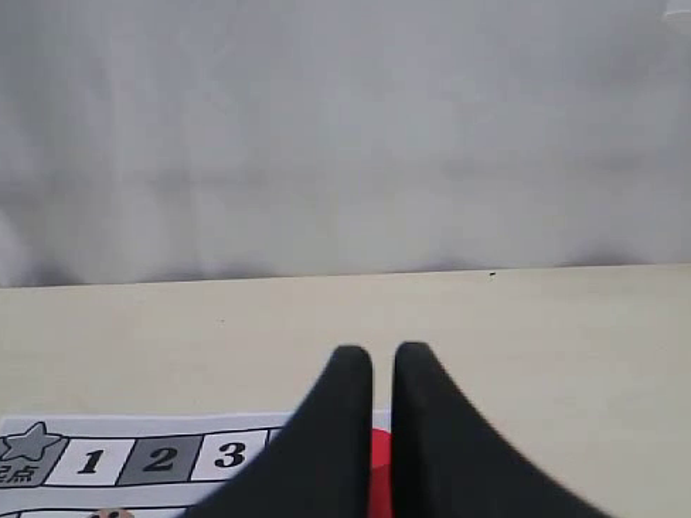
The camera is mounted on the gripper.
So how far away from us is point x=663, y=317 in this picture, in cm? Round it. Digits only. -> 63
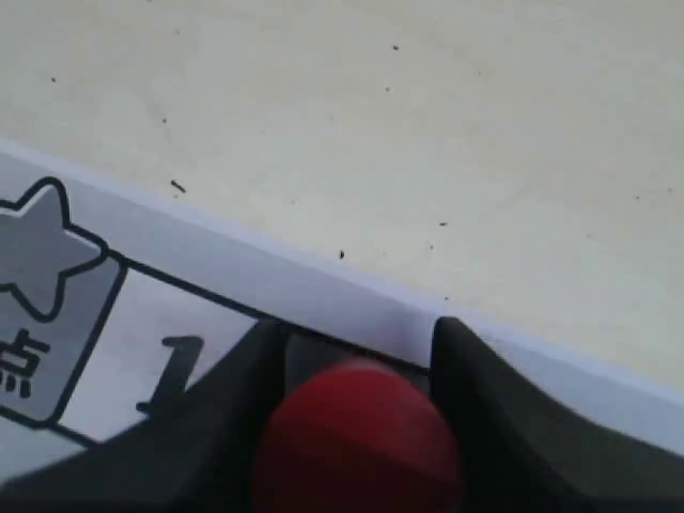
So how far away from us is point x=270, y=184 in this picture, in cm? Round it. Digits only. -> 15
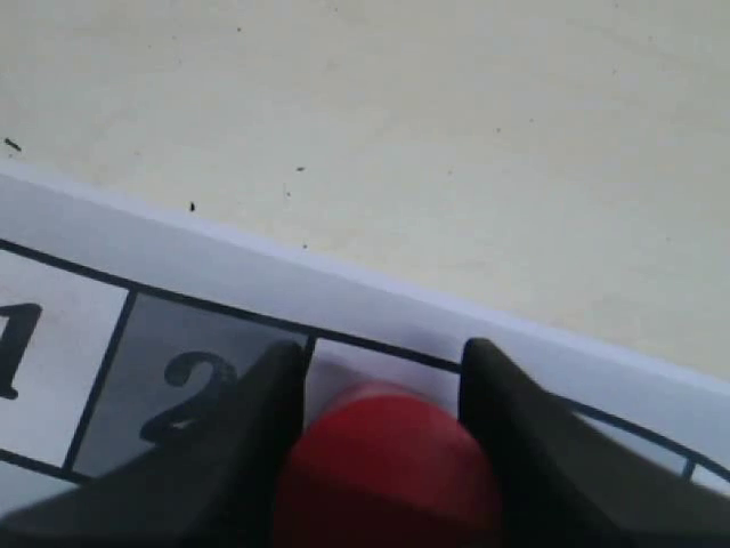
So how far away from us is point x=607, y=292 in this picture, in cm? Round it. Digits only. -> 14
